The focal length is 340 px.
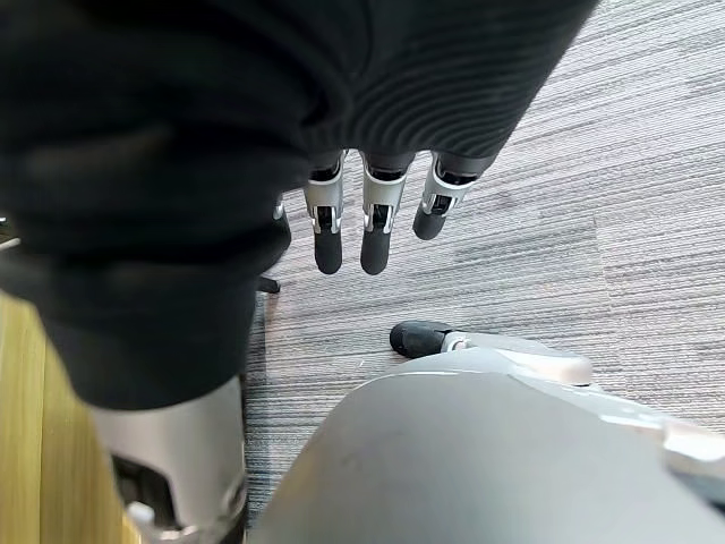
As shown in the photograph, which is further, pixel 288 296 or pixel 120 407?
pixel 288 296

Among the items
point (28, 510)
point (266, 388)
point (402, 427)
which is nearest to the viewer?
point (402, 427)

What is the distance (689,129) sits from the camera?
46.2 cm

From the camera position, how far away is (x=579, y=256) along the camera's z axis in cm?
49.1

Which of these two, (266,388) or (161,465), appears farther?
(266,388)

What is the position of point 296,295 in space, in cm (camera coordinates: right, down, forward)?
(-11.3, 2.4, 67.8)

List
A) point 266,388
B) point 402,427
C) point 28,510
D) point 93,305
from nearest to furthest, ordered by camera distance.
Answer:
point 93,305
point 402,427
point 28,510
point 266,388

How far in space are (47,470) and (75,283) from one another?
465 millimetres

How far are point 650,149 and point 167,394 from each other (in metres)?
0.644

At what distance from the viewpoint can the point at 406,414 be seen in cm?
8.2

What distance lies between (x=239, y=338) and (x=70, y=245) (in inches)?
1.39

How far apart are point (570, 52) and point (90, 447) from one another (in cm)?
87.9

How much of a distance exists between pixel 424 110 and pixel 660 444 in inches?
3.89

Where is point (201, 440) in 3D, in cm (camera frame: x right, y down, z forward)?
(-3.5, 3.6, 7.7)

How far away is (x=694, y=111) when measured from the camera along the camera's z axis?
46.1 cm

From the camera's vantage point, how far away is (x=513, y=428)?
0.248 ft

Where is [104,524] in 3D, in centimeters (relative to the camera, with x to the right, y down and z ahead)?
(-30.5, 29.6, 41.3)

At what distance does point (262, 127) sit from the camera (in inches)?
2.24

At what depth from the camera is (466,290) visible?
548mm

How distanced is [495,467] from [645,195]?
57.3cm

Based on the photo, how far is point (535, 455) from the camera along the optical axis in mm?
69

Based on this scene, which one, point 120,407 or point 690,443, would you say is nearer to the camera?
point 120,407

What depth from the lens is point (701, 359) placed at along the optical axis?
42.4 cm
